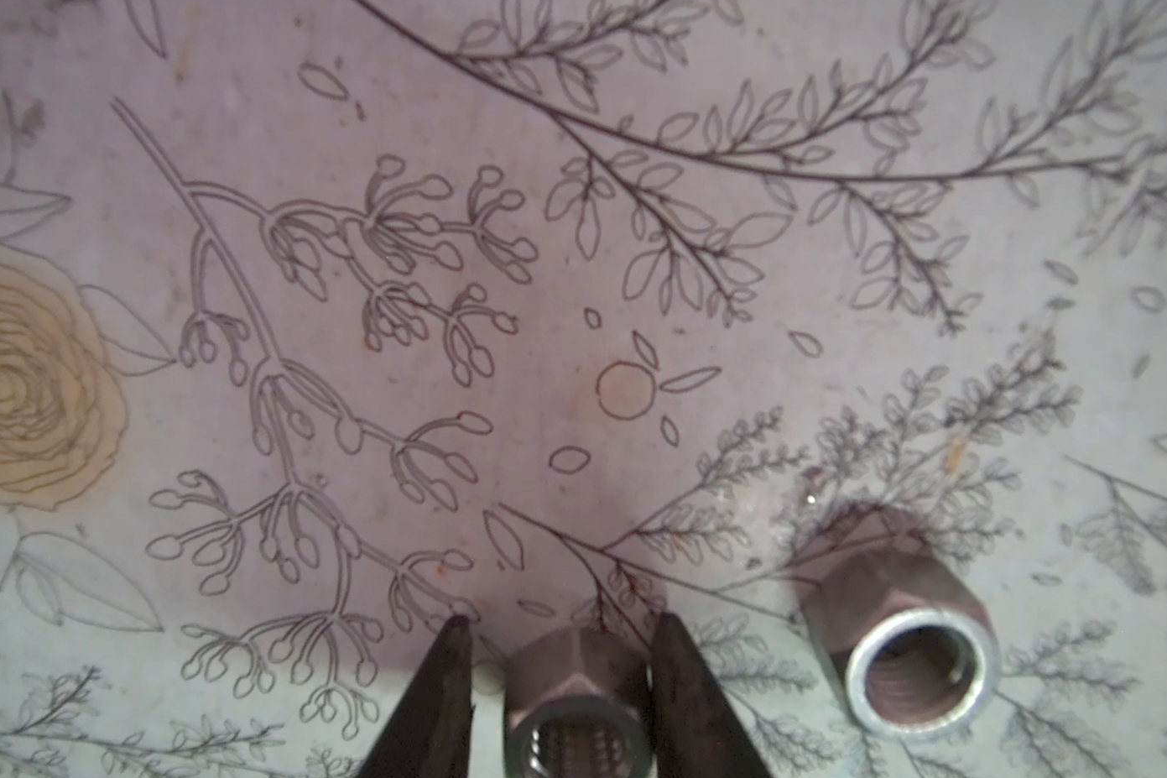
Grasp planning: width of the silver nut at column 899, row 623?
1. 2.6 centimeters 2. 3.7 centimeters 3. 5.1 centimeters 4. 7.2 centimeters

1

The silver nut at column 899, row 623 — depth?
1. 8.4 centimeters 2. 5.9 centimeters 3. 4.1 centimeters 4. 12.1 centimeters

1

